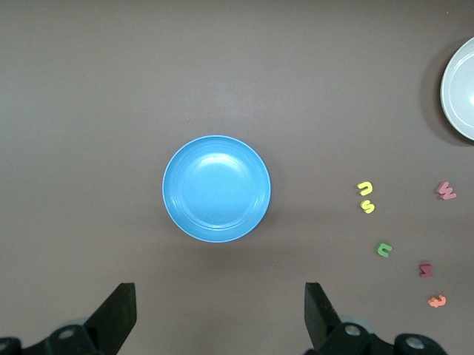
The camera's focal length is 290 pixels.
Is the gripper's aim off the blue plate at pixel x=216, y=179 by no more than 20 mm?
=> No
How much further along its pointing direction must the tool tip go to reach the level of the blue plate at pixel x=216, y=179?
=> Roughly 38.1 cm
